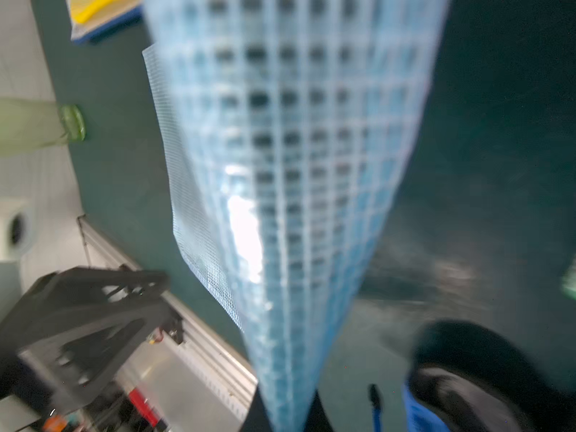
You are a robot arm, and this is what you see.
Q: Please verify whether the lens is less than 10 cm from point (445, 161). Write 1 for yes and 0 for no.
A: 0
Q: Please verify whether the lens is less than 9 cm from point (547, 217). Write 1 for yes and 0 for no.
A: 0
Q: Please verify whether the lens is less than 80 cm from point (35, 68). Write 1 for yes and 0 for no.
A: 1
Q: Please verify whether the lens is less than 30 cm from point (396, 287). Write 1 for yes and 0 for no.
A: 1
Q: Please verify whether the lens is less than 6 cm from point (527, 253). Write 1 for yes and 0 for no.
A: 0
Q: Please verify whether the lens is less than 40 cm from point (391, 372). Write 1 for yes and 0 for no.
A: 1
